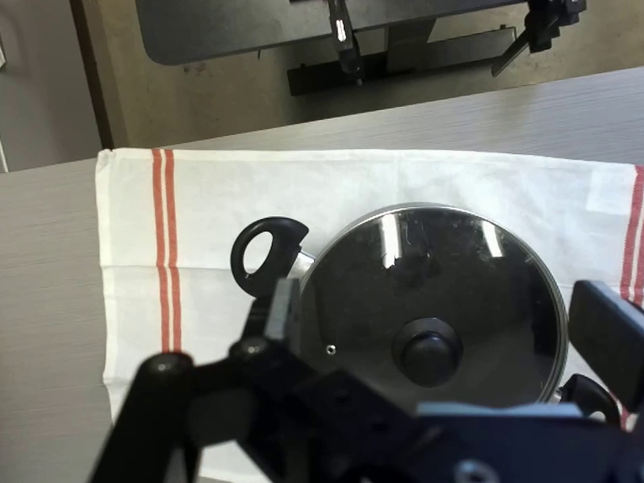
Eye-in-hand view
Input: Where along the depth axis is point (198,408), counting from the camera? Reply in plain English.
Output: Seen from the camera, point (198,408) lies at a depth of 105 mm.
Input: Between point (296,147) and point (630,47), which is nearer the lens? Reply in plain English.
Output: Looking at point (630,47) and point (296,147), what sits nearer the lens is point (296,147).
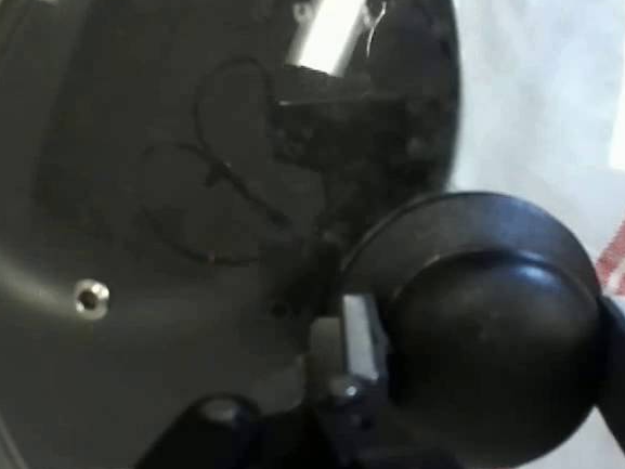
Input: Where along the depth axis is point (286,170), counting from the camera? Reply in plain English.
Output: Seen from the camera, point (286,170) lies at a depth of 194 mm.
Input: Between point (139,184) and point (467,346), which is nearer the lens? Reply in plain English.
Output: Looking at point (467,346) and point (139,184), what sits nearer the lens is point (467,346).
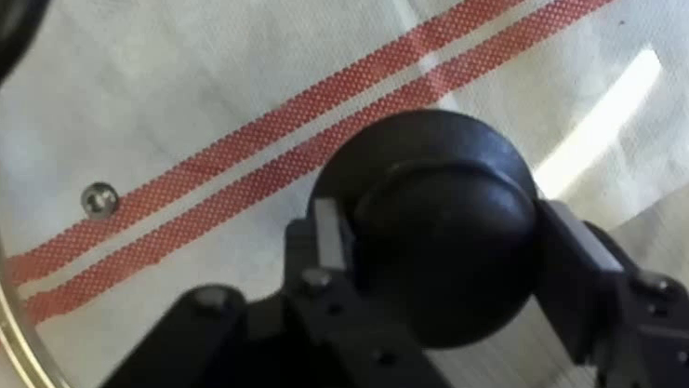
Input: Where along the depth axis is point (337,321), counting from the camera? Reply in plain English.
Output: Seen from the camera, point (337,321) lies at a depth of 113 mm.
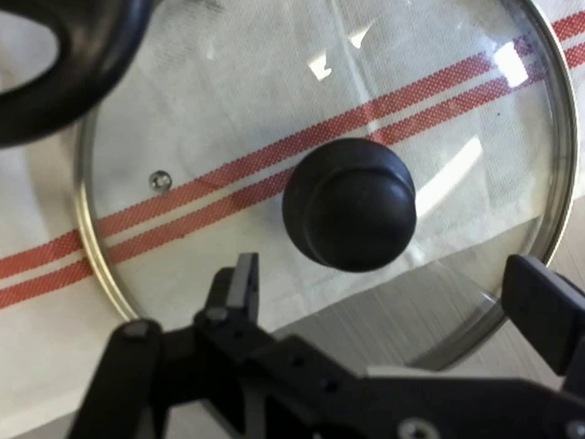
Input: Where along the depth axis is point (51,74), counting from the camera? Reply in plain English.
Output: Seen from the camera, point (51,74) lies at a depth of 98 mm.
